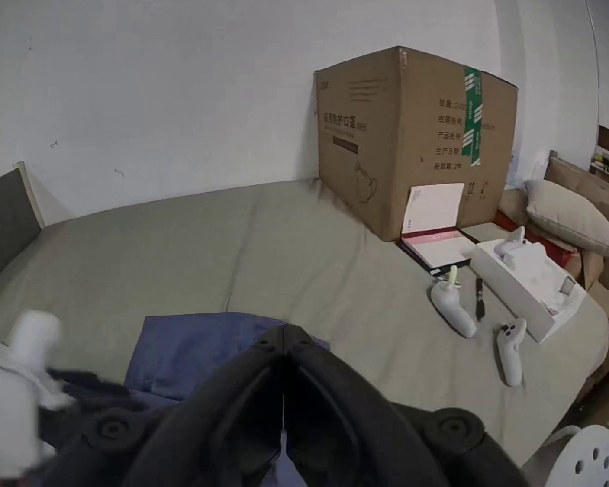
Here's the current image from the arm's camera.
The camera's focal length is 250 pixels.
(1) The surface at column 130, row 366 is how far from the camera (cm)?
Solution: The surface at column 130, row 366 has a depth from the camera of 31.1 cm.
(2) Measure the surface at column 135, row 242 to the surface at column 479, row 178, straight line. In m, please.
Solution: From the surface at column 135, row 242 to the surface at column 479, row 178 it is 1.096 m.
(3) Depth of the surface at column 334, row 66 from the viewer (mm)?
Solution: The surface at column 334, row 66 is at a depth of 713 mm.
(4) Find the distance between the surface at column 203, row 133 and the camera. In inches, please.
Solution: Looking through the camera, the surface at column 203, row 133 is about 35.0 in away.
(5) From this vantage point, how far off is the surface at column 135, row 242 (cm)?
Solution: Looking through the camera, the surface at column 135, row 242 is about 65.3 cm away.
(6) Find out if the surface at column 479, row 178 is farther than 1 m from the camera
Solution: Nope
